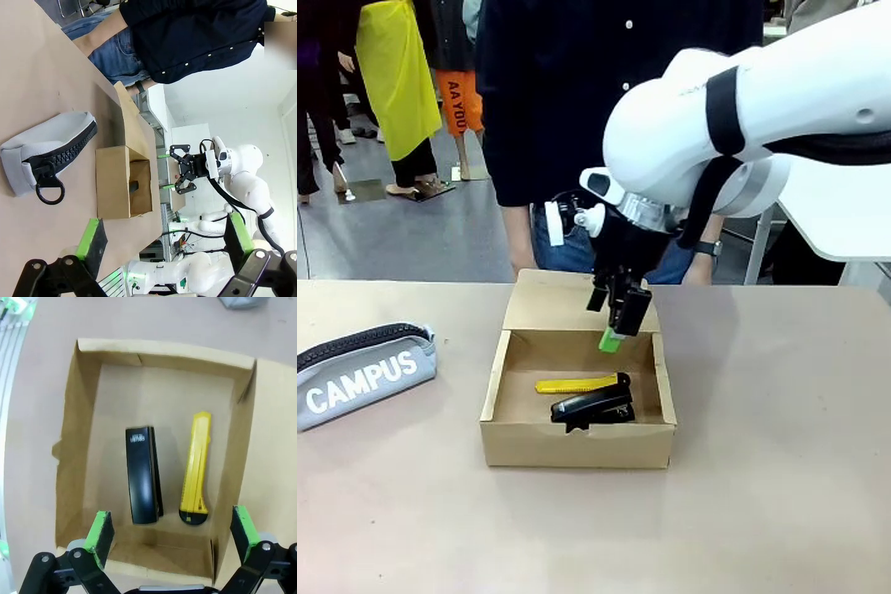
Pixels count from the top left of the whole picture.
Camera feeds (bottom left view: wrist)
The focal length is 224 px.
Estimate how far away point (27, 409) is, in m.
0.298
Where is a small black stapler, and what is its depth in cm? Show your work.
Location: (142, 477)
Opposite edges: (138, 428), (148, 523)
Size in the image = √((148 - 138)² + (523 - 428)²) = 96 px
Physical size ≈ 10.8 cm
Distance from the camera = focal length × physical size / size in the image = 224 × 10.8 / 96 = 25.2 cm
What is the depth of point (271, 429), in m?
0.190
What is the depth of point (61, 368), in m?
0.292
